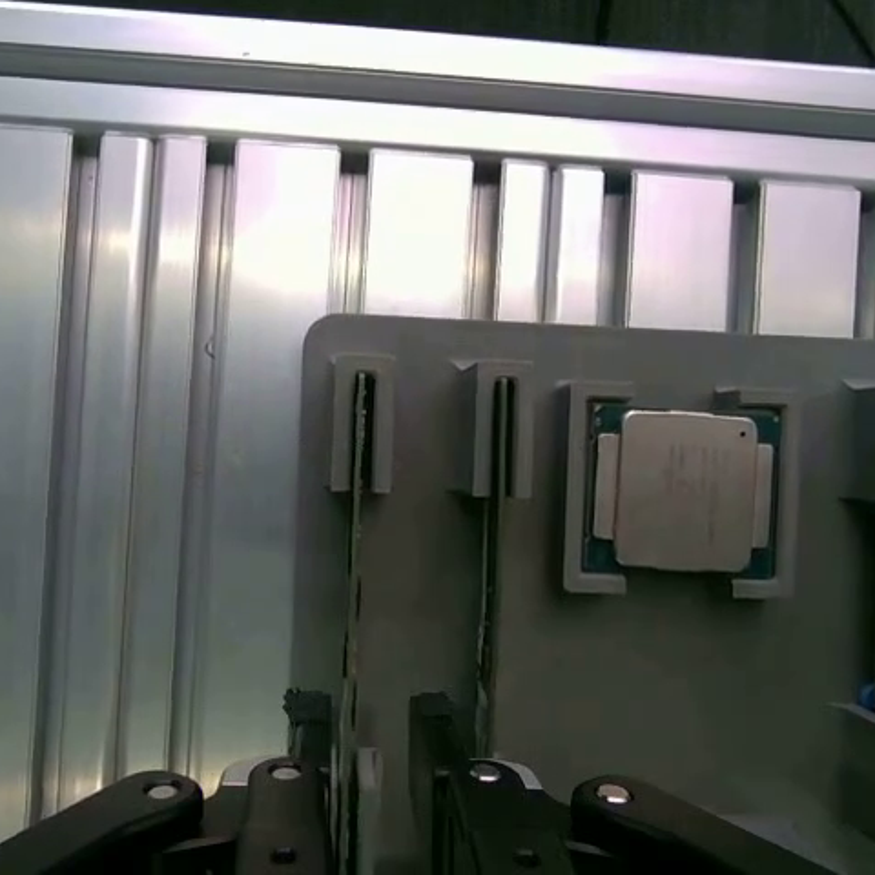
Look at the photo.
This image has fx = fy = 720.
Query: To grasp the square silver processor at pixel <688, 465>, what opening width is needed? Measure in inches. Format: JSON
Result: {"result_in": 1.5}
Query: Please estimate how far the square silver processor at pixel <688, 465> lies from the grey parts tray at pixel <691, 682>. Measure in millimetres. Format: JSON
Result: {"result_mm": 65}
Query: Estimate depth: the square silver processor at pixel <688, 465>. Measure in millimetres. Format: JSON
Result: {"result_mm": 193}
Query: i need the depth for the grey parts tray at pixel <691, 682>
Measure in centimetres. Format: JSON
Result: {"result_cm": 20.6}
